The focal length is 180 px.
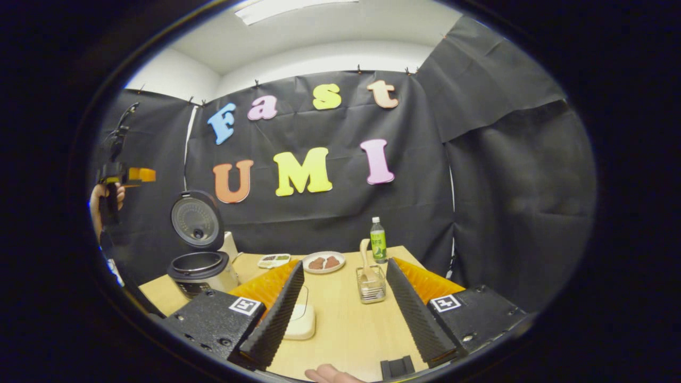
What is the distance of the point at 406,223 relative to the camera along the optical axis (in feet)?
3.147

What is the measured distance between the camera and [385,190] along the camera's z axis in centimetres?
99.1

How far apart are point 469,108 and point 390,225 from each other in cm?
90.8

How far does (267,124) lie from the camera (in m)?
0.993

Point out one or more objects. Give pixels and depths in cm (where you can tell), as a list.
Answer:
- rice cooker [198,250]
- chopstick holder [371,287]: 38.6 cm
- wooden spoon [365,260]: 46.8 cm

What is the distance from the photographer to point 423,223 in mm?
937

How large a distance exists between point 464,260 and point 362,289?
0.842m

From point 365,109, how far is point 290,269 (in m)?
1.153

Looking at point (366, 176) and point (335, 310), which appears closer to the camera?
point (335, 310)

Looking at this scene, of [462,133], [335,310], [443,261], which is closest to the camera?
[335,310]

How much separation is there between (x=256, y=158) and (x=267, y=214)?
0.418 meters

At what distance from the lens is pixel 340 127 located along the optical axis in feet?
3.357

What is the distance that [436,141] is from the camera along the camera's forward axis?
92.9 centimetres

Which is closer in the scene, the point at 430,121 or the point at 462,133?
the point at 462,133

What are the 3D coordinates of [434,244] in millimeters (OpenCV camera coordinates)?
(601, 357, 928)

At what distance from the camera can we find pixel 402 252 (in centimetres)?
72.7

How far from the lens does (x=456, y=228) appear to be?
88.4cm

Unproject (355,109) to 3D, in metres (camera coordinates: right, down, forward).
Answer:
(0.103, -0.655, 1.009)
